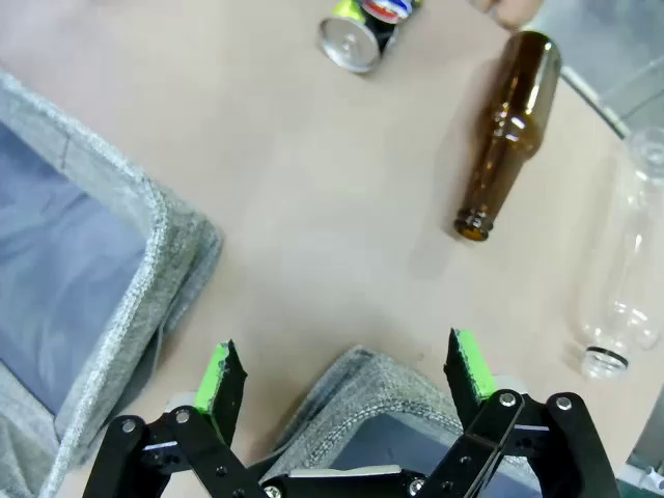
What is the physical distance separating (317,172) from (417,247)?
0.287 feet

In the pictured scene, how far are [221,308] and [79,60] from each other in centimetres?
25.1

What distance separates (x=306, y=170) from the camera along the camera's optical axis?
0.26m

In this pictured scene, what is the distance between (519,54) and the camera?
0.24m

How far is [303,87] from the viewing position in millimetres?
264

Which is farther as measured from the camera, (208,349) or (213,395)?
(208,349)

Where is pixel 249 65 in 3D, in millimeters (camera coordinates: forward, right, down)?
(261, -64, -147)

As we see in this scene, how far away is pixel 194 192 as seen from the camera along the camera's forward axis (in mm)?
247

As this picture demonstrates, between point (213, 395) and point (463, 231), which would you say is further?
point (463, 231)

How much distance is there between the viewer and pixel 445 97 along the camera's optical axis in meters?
0.28

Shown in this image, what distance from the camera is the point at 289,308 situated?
9.74 inches

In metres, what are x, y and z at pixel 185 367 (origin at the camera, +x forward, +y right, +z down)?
(0.234, -0.099, 0.074)

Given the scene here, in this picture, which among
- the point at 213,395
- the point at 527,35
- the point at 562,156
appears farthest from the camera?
the point at 562,156

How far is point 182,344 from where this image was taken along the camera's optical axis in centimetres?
23.5

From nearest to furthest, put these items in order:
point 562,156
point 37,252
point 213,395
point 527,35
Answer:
point 213,395, point 37,252, point 527,35, point 562,156

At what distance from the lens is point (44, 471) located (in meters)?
0.18

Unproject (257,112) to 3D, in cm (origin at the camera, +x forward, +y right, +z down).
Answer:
(25.8, -5.5, -10.5)

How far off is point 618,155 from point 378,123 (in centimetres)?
26.8

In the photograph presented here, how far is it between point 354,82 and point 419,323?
18.7 cm

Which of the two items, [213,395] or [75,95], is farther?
[75,95]

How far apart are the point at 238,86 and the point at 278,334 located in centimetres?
18.3

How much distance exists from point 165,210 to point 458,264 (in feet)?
0.67

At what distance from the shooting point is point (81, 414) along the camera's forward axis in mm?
135
